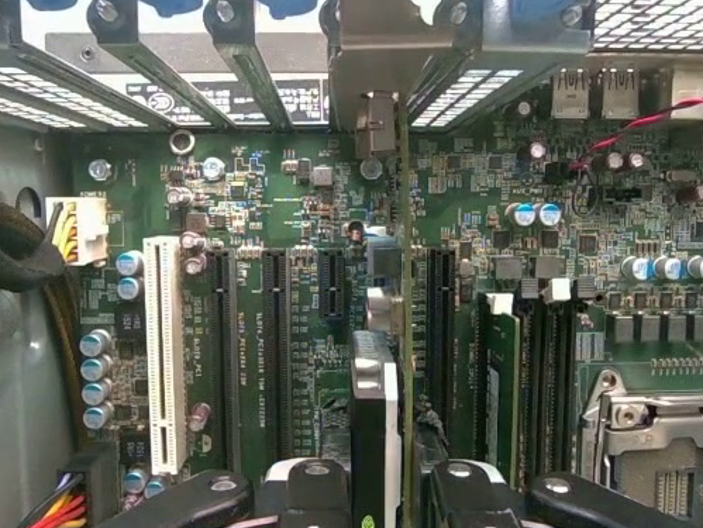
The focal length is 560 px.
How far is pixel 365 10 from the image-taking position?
0.10 m

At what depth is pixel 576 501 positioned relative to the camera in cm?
9.3

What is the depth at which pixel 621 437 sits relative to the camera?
0.21 metres

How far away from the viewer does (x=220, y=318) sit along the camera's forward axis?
20.8 centimetres

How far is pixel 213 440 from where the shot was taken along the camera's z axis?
0.700 feet

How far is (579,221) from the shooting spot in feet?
0.69

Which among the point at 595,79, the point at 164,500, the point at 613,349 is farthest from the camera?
the point at 613,349

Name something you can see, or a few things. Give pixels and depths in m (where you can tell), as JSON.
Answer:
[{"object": "processor socket", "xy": [682, 452], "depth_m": 0.219}, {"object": "gpu", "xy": [375, 401]}, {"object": "motherboard", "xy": [266, 190], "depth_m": 0.206}]

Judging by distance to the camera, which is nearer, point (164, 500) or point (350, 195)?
point (164, 500)

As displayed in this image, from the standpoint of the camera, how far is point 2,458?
0.566ft

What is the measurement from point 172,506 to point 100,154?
149 millimetres

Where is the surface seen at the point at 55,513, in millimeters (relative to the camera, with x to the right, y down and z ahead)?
(-96, 81, 179)

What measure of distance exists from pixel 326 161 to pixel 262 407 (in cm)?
9.7

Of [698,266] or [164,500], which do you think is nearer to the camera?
[164,500]

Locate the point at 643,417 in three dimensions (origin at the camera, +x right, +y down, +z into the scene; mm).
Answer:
(114, 60, 216)

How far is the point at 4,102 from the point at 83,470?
0.407ft

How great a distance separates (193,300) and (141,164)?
0.177 feet

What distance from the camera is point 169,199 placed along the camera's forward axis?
0.659 feet
